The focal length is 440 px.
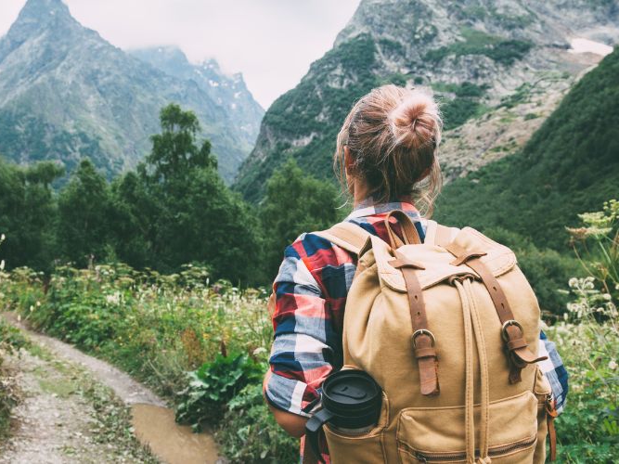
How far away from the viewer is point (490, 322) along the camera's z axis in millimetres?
1153

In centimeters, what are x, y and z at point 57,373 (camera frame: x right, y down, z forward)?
(-325, 182, 546)

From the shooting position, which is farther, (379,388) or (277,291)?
(277,291)

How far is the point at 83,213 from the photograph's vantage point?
76.2 feet

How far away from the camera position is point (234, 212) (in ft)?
78.1

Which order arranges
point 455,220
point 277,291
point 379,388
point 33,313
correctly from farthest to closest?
point 455,220, point 33,313, point 277,291, point 379,388

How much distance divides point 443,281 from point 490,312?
14 centimetres

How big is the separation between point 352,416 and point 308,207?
33.6 meters

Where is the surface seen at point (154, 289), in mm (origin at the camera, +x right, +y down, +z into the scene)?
(-2965, 1087, 8232)

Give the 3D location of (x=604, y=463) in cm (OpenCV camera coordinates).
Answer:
(155, 123, 246)

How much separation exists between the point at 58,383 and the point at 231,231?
18.9 meters

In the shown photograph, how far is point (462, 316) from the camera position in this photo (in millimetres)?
1121

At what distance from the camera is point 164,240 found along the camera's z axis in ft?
75.8

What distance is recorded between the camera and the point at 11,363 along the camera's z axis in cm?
503

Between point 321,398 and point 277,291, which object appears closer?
point 321,398

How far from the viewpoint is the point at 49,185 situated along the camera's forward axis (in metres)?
36.1

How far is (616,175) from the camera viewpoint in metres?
66.1

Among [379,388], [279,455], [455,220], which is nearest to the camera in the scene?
[379,388]

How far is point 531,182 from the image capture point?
263 feet

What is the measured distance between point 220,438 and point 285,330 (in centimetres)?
344

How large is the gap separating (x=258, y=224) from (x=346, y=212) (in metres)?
7.98

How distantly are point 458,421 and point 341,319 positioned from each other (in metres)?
0.43

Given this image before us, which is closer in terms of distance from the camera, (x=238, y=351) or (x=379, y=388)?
(x=379, y=388)
